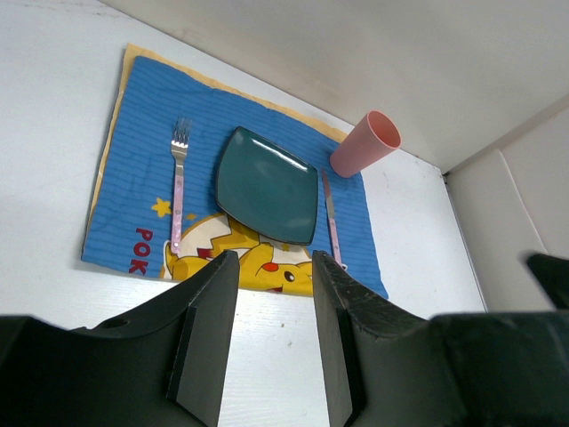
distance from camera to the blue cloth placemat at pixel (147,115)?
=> The camera's distance to the blue cloth placemat at pixel (147,115) comes out to 50.2cm.
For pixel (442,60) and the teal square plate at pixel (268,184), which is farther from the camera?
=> Of pixel (442,60) and the teal square plate at pixel (268,184), the one with the larger depth is pixel (442,60).
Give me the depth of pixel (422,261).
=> Pixel (422,261) appears at a camera distance of 75.5cm.
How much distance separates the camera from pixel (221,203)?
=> The depth of pixel (221,203) is 49.9cm.
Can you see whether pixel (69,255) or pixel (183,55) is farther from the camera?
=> Out of pixel (69,255) and pixel (183,55), the one further from the camera is pixel (183,55).
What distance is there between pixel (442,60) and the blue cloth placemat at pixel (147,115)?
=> The blue cloth placemat at pixel (147,115) lies at a distance from pixel (442,60) of about 57.7cm.
